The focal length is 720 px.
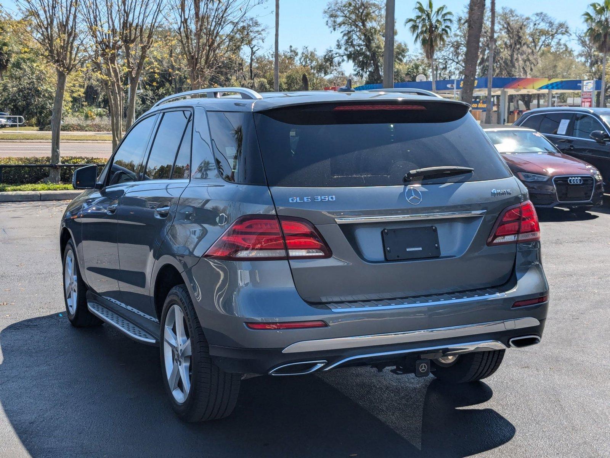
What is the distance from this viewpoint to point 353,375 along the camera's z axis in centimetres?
495

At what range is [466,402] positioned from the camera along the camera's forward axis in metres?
4.41

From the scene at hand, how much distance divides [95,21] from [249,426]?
16326 millimetres

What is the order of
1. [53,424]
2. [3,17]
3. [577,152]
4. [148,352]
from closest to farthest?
[53,424], [148,352], [577,152], [3,17]

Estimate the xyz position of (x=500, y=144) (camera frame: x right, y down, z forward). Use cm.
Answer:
(380, -165, 1403)

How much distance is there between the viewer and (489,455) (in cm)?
367

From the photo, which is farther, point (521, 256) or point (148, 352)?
point (148, 352)

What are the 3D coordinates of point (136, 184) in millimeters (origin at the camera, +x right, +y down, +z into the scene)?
(-1164, -306, 4984)

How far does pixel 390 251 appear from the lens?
11.8 feet

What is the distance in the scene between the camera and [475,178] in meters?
3.90

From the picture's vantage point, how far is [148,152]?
5.03 metres

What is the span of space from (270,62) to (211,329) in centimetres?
6412

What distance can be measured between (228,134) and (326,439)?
172cm

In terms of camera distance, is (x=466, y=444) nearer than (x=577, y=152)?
Yes

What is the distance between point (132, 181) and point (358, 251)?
87.2 inches

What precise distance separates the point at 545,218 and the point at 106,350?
9749mm

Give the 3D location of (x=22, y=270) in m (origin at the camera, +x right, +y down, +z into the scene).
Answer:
(-3.30, 0.48, 8.45)

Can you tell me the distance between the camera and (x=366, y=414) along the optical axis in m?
4.23

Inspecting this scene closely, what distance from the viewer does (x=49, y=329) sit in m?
6.14

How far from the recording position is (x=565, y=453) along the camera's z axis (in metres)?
3.69

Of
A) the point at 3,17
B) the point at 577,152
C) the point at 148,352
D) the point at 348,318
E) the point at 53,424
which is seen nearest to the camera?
the point at 348,318

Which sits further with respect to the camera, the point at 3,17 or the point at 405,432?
the point at 3,17

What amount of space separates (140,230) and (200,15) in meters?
16.4
